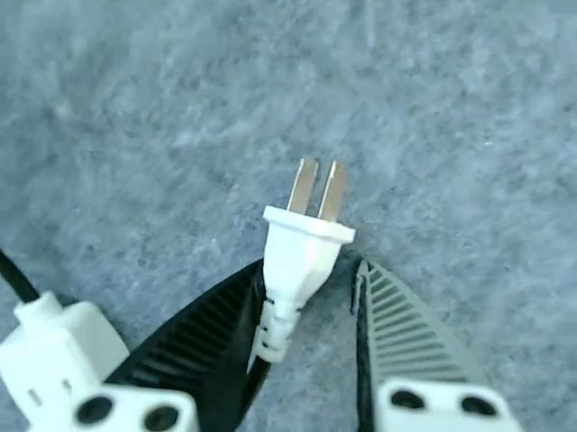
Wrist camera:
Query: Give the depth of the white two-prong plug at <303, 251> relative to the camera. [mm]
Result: 112 millimeters from the camera.
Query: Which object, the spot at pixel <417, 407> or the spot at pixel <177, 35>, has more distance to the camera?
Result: The spot at pixel <177, 35> is more distant.
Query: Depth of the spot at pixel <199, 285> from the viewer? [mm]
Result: 143 millimeters, roughly.
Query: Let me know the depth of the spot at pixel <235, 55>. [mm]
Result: Somewhere near 120 millimeters.
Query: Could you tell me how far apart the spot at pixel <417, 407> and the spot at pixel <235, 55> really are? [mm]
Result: roughly 102 millimeters
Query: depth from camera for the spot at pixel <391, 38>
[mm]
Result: The depth is 116 millimeters.
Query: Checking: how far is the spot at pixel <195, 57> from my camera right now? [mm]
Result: The depth is 121 millimeters.
